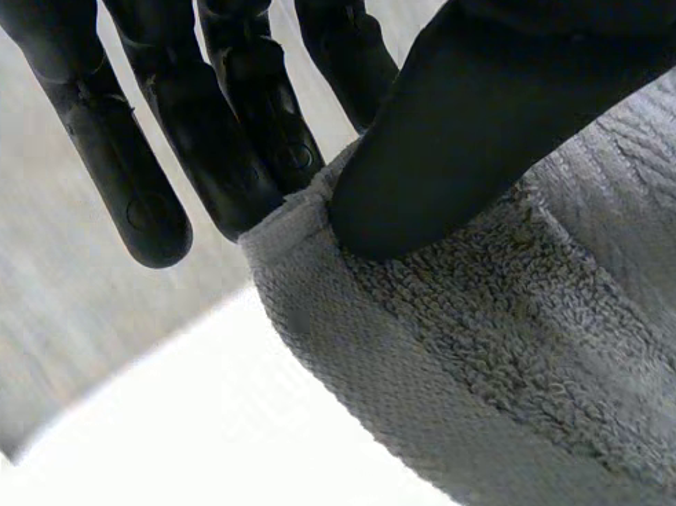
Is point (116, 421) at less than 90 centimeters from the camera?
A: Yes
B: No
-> A
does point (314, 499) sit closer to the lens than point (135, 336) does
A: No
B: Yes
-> B
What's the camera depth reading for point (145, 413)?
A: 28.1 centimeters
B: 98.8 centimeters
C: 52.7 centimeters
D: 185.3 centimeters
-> C
